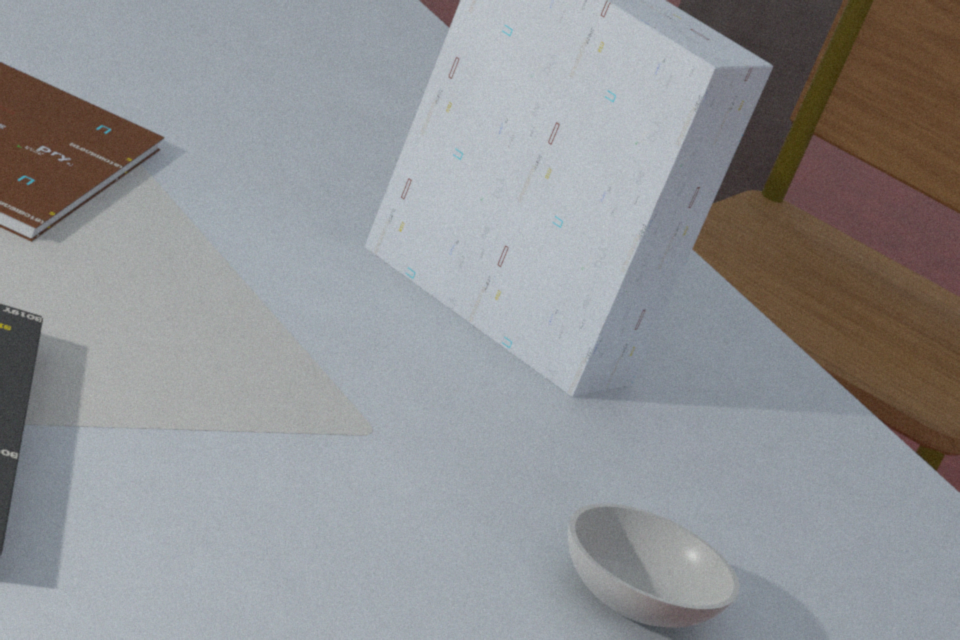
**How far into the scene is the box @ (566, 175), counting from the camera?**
about 1.48 metres

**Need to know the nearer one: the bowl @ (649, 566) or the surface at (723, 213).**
the bowl @ (649, 566)

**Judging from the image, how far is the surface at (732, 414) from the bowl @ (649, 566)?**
about 0.25 metres

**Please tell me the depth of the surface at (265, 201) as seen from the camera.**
about 1.58 metres

